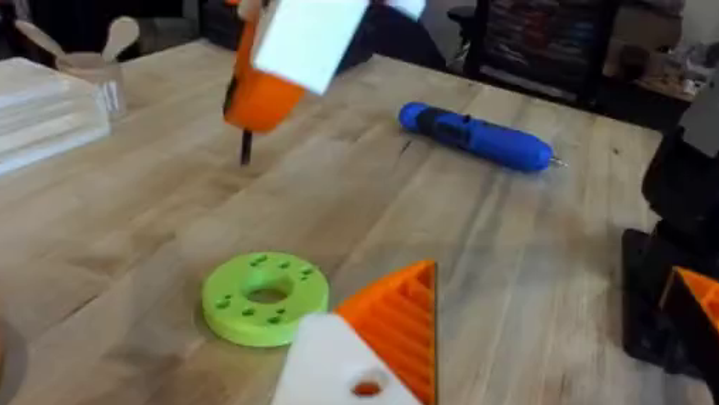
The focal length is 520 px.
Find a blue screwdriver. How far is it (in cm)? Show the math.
Location: (498, 143)
Endpoints: (401, 111), (554, 162)
Size in pixels = sqrt((554 - 401)^2 + (162 - 111)^2) = 161 px
Physical size: about 21.3 cm
Depth = focal length * physical size / size in pixels = 520 * 21.3 / 161 = 68.8 cm
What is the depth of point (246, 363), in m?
0.35
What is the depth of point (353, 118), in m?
0.71
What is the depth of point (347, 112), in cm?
72.1
